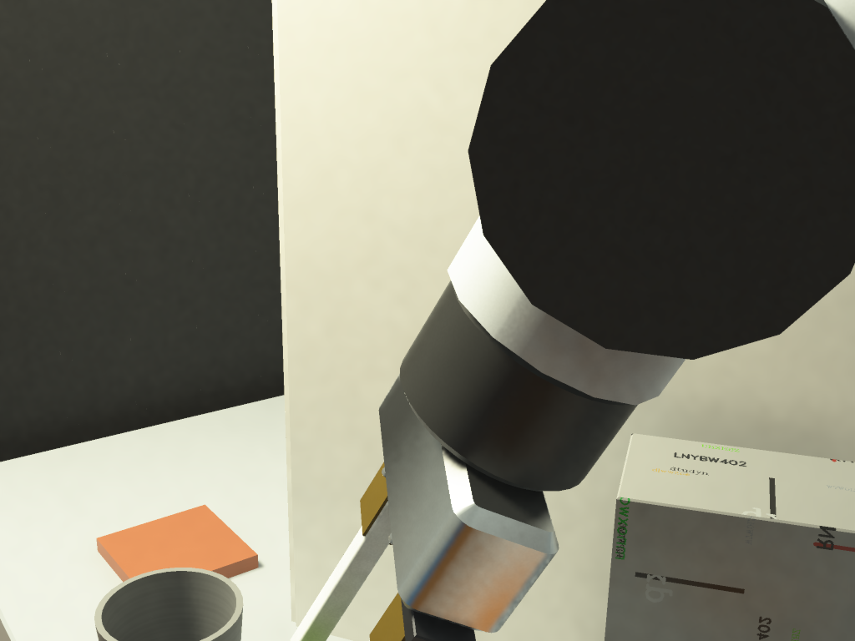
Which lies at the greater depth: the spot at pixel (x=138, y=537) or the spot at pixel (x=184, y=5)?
I'd go with the spot at pixel (x=184, y=5).
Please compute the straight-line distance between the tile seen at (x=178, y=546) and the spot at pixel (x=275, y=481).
Approximately 0.117 m.
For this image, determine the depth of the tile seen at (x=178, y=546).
0.726 m or so.
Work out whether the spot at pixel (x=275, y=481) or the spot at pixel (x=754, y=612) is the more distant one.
The spot at pixel (x=275, y=481) is the more distant one.
